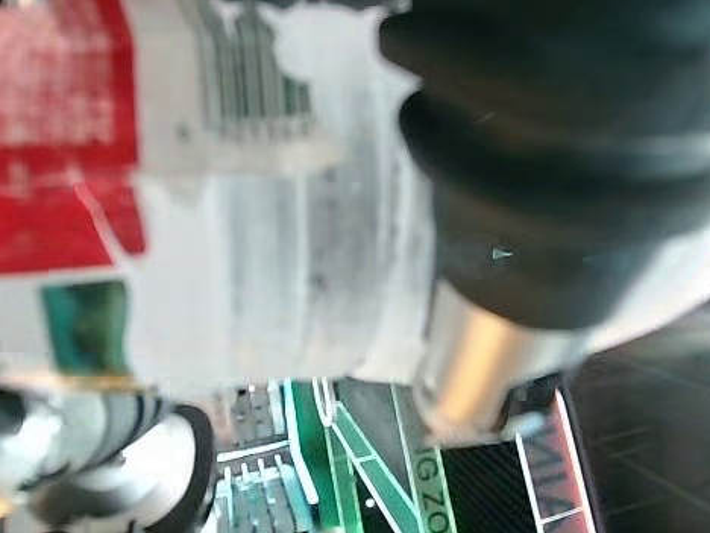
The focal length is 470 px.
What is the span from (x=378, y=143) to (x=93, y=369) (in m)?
0.07

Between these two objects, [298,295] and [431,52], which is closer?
[431,52]

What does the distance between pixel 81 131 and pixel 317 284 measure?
5.0cm

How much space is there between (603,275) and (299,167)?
0.05m

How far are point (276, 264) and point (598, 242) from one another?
0.05m

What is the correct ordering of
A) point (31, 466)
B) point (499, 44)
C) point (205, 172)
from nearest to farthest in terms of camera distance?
point (499, 44) < point (205, 172) < point (31, 466)

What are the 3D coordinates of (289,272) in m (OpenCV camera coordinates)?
(-0.013, 0.001, 0.093)

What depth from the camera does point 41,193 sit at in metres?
0.08

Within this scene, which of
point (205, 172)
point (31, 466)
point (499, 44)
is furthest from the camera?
point (31, 466)

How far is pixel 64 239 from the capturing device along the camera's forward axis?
0.08 m

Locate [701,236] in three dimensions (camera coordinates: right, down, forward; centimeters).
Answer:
(5.7, -0.5, 8.4)

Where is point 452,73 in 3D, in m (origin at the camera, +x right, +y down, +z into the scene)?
(0.012, -0.025, 0.063)

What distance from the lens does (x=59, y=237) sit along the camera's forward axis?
3.24 inches

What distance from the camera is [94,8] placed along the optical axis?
0.266 feet

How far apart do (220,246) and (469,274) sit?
0.05 meters

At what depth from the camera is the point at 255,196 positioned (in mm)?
85

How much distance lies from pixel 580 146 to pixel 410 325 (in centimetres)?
5.3

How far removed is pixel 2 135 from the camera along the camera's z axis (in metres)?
0.08

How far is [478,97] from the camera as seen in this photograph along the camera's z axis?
6.4 cm

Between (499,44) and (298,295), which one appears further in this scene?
(298,295)

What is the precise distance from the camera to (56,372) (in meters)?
0.09

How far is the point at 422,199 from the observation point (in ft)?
0.29
